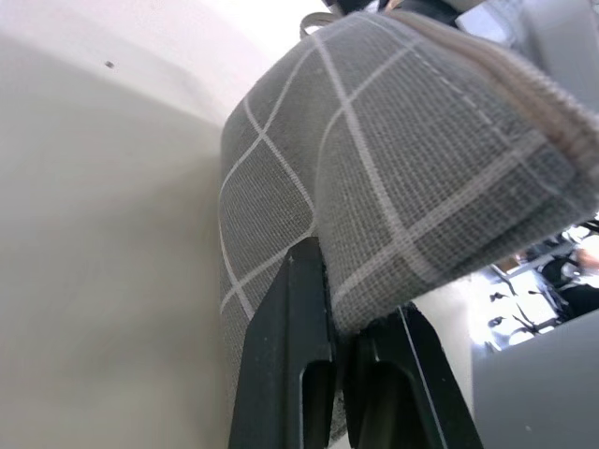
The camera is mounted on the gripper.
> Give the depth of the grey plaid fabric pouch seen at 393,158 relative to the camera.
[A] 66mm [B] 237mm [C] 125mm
A
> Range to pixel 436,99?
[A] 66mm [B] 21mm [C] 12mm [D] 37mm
A
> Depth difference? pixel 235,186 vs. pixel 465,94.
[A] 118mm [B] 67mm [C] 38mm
B
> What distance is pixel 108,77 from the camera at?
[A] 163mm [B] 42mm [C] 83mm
A
